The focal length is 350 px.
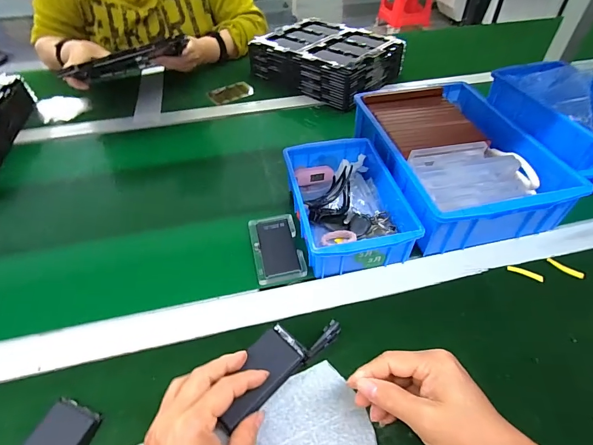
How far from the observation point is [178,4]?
2.813 feet

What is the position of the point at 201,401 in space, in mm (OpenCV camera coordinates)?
(-71, 134, 265)

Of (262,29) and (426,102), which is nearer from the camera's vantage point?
(426,102)

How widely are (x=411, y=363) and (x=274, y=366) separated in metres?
0.13

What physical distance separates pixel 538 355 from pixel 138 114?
742 millimetres

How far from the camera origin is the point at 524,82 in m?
0.51

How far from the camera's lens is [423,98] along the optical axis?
1.834 feet

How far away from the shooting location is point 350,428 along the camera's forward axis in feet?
1.04

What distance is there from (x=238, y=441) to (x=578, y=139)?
19.97 inches

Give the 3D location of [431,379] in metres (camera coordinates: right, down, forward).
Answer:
(0.102, 0.118, 0.263)

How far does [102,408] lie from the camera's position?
33.5 centimetres

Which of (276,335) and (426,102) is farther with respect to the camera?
(426,102)

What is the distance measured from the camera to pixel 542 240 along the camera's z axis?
1.482 ft

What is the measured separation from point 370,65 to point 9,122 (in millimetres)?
681

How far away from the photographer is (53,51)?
783mm

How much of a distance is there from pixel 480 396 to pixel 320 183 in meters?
0.35

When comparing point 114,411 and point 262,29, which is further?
point 262,29

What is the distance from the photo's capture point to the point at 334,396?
336mm

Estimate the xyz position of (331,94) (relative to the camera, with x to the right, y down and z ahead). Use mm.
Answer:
(72, -261, 699)

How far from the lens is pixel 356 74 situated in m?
0.66

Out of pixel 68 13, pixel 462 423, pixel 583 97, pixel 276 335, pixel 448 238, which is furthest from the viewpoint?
pixel 68 13

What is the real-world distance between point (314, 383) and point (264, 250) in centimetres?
17.3

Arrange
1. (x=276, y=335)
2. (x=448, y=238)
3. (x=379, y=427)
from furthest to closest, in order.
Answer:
(x=448, y=238)
(x=276, y=335)
(x=379, y=427)
